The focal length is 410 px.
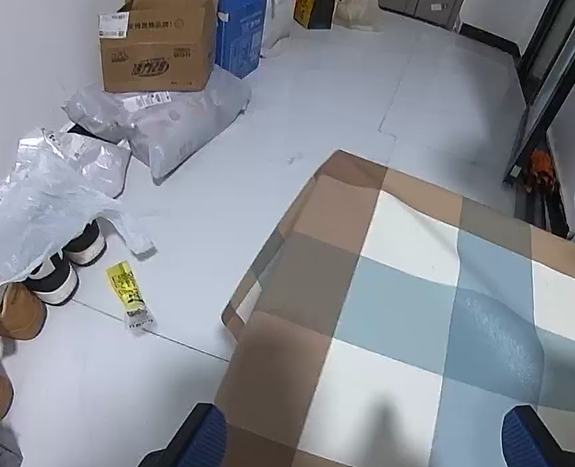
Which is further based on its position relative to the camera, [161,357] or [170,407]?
[161,357]

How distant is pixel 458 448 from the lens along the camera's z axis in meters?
0.170

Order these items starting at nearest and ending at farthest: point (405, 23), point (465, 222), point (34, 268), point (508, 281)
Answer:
point (508, 281)
point (465, 222)
point (34, 268)
point (405, 23)

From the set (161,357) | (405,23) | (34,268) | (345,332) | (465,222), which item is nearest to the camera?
(345,332)

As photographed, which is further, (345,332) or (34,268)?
(34,268)

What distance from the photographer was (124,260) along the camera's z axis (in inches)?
29.70

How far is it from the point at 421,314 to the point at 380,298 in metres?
0.026

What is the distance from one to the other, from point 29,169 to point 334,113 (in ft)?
2.722

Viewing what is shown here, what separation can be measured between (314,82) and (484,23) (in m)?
1.402

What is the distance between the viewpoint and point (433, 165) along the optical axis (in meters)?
1.054

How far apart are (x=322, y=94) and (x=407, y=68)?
48.7 cm

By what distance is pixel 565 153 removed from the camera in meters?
1.005

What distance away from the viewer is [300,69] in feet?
4.462

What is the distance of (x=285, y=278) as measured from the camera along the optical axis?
23.3 cm

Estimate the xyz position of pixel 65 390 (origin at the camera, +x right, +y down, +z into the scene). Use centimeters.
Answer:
(-38.0, 23.5, 57.3)

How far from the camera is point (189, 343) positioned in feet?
2.142

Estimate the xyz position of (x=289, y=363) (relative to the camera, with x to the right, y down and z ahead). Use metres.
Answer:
(0.000, 0.064, 0.197)

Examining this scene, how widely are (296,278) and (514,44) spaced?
7.906 feet

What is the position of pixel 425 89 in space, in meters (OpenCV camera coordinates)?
(0.481, -0.550, 1.392)

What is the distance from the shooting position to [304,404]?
0.600 ft

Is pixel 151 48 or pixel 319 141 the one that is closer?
pixel 151 48

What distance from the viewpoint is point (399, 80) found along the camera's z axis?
4.619ft

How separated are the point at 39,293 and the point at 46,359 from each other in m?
0.117
